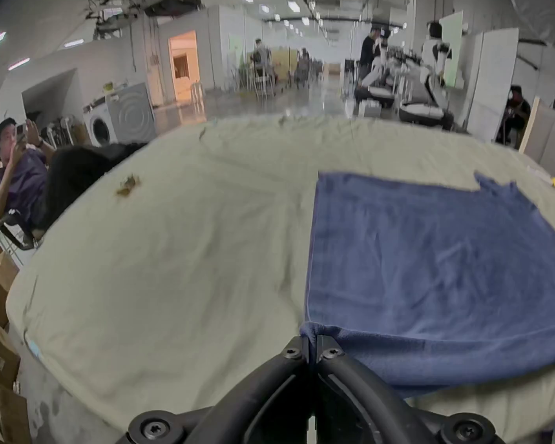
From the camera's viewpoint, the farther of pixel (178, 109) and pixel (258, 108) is pixel (178, 109).
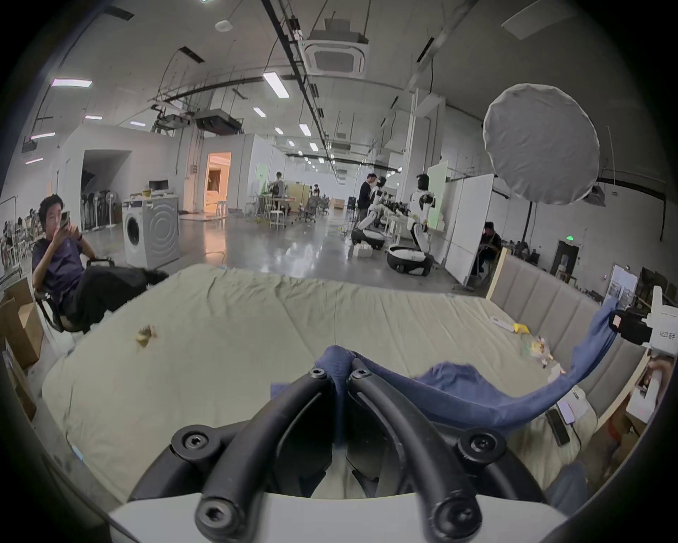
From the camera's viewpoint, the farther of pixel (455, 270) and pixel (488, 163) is pixel (488, 163).
